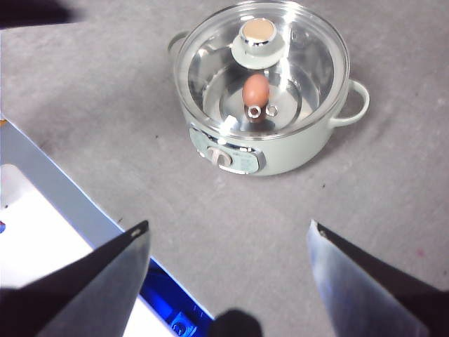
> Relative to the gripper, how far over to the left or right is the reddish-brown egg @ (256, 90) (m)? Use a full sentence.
The TCP must translate sideways to align with the reddish-brown egg @ (256, 90), by 0.038 m right.
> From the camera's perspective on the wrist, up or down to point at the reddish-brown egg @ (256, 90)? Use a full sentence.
As shown by the wrist cam, the gripper reaches the reddish-brown egg @ (256, 90) in aim by moving up.
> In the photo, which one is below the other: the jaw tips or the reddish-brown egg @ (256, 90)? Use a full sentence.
In the photo, the jaw tips are below the reddish-brown egg @ (256, 90).
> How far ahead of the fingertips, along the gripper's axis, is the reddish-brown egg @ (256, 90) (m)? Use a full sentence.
The remaining forward travel before the fingers are even with the reddish-brown egg @ (256, 90) is 0.344 m.
